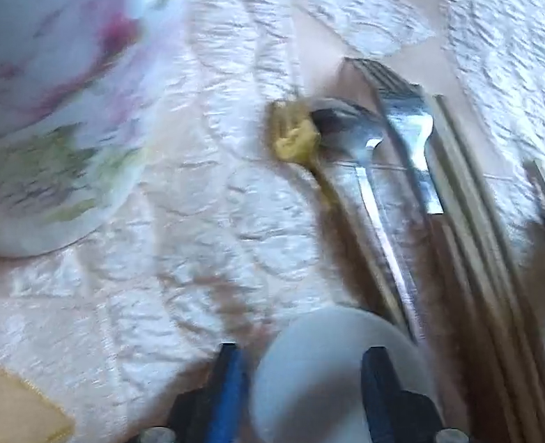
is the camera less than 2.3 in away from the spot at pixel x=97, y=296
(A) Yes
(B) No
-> B
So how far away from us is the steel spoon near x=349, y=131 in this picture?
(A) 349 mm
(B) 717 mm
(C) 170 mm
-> C
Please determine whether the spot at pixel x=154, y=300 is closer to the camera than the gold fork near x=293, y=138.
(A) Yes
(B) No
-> A
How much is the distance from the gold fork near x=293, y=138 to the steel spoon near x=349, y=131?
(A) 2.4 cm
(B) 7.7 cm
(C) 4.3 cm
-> A
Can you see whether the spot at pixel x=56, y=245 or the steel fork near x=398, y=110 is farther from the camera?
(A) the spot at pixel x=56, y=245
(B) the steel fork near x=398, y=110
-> B
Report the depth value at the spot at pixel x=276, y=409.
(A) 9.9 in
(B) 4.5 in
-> B
